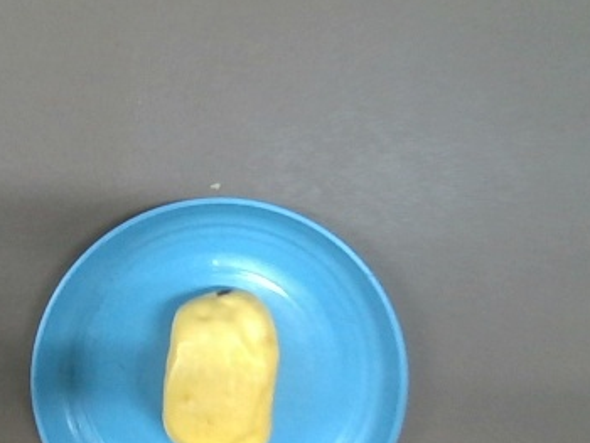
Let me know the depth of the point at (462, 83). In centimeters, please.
36.4
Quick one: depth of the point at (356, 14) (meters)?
0.356
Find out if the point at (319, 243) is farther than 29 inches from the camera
No.
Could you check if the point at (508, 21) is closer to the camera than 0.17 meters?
No.
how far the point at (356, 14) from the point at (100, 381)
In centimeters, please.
23.8
